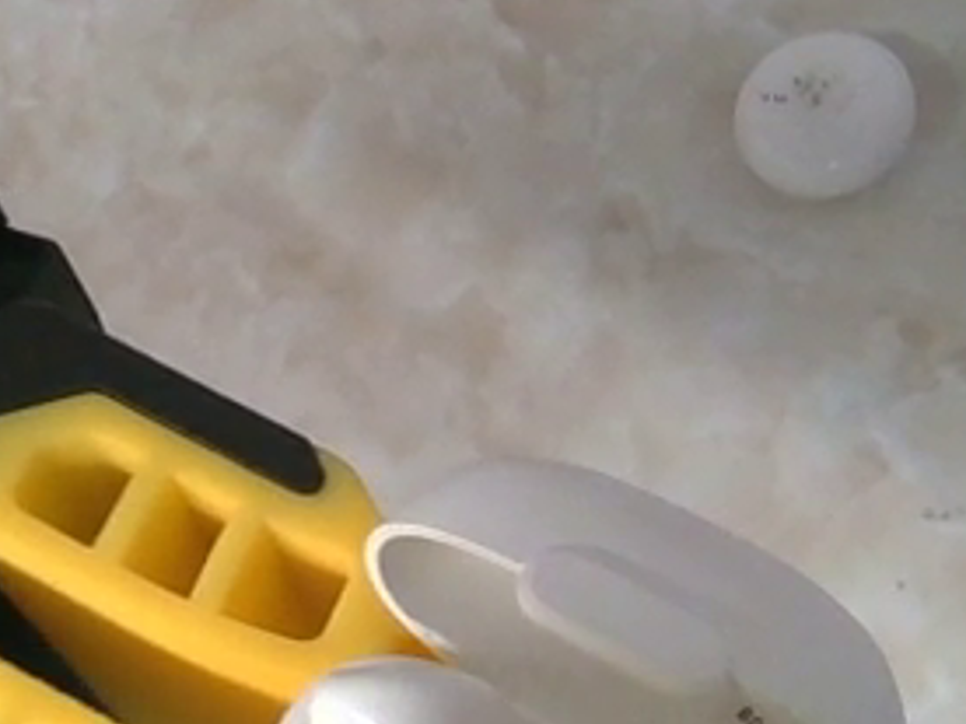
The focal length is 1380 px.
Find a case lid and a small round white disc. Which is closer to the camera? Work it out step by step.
Case lid: at (631, 624), depth ≈ 10.2 cm
Small round white disc: at (824, 110), depth ≈ 38.2 cm
Compare the depths: 10.2 < 38.2
Answer: case lid
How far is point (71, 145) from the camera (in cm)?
55.9
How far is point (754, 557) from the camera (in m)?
0.107
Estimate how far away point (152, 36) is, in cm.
55.9
